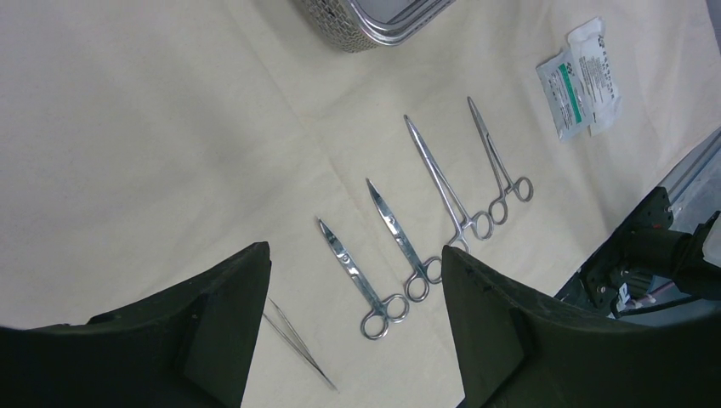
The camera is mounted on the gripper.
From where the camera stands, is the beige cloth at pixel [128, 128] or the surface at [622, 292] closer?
The beige cloth at pixel [128, 128]
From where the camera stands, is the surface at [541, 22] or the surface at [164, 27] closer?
The surface at [164, 27]
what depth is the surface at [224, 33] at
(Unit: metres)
Approx. 0.258 metres
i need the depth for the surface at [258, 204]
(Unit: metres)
Approx. 0.285 metres
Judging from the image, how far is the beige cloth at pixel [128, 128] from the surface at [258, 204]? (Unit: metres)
Approx. 0.099 metres
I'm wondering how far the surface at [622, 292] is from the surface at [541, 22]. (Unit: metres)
Approx. 0.382 metres
